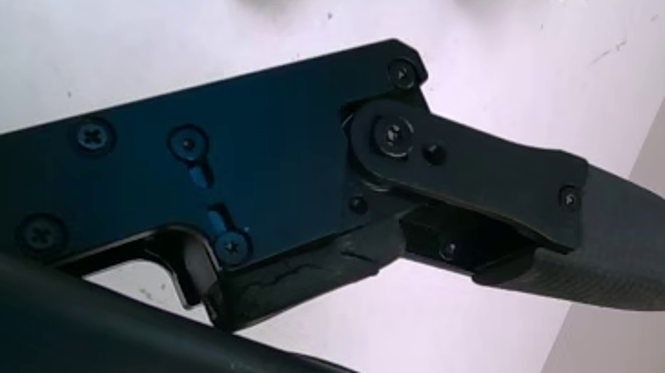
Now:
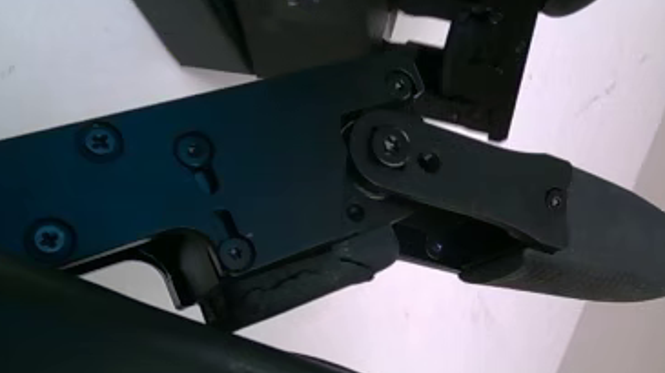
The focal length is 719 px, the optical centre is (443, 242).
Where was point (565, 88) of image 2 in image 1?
[576, 44]
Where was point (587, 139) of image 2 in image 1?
[596, 97]
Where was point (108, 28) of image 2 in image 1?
out of view
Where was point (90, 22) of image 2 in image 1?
out of view
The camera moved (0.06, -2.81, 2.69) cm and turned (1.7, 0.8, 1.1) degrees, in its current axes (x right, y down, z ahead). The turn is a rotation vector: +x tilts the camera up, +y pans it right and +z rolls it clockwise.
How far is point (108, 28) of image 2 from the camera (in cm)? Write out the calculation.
In image 1: out of view, so can't triangulate
Depth by eye ≈ 23.3 cm
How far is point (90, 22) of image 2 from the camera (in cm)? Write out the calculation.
In image 1: out of view, so can't triangulate
Depth by eye ≈ 22.7 cm
